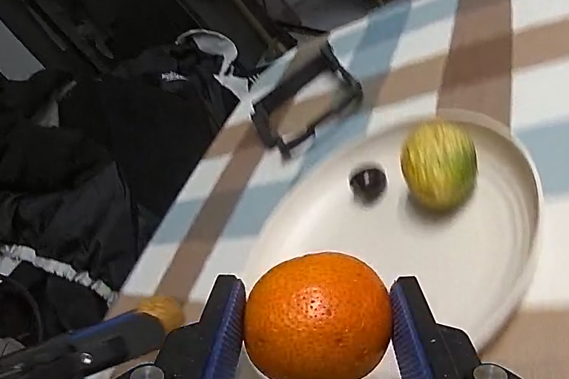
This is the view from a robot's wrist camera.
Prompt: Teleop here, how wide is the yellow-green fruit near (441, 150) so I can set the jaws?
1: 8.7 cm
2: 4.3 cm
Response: 2

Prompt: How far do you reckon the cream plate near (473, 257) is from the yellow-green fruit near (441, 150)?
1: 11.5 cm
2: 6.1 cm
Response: 2

